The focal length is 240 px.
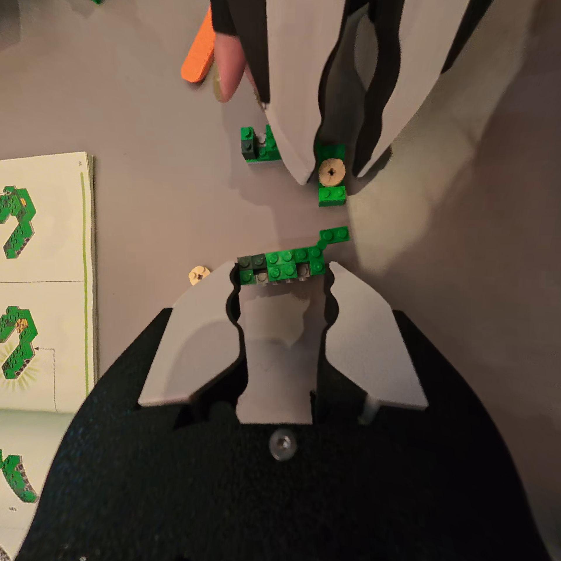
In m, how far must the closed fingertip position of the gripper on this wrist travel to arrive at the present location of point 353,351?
0.079

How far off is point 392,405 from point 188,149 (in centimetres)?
19.4

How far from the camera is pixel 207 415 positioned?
67mm

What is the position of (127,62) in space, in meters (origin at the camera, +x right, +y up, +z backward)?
(-0.114, 0.162, -0.175)

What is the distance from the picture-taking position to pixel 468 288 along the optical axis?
0.150 metres

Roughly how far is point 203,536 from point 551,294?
8.25 inches

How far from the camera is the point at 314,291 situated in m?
0.162

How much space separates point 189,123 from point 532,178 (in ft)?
0.749

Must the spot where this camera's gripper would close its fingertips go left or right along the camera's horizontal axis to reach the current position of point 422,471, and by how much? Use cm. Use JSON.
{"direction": "right", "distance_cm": 2.7}

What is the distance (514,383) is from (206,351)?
0.619 feet

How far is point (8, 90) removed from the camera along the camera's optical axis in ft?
0.614

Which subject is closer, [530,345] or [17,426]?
[530,345]

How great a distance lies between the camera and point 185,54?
0.557 feet

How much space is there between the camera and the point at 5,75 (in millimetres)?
187

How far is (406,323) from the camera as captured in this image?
0.086m

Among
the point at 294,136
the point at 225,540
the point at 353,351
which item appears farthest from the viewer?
the point at 294,136

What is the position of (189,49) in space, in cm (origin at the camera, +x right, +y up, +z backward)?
(-6.6, 16.6, -16.9)

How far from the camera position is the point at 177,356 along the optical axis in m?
0.073

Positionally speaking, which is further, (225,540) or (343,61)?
(343,61)

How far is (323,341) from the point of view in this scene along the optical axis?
0.079m

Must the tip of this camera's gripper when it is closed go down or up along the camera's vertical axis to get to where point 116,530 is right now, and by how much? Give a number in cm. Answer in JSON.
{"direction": "down", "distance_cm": 5.0}

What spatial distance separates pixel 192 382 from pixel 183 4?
253mm

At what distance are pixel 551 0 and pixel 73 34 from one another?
32.4 cm

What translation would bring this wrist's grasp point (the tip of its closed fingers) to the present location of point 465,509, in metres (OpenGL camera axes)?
(0.032, -0.049, 0.103)

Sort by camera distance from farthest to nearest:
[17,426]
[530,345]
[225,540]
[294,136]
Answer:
1. [17,426]
2. [530,345]
3. [294,136]
4. [225,540]

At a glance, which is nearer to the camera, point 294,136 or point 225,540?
point 225,540

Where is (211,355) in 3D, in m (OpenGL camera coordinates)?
(-0.022, -0.023, -0.073)
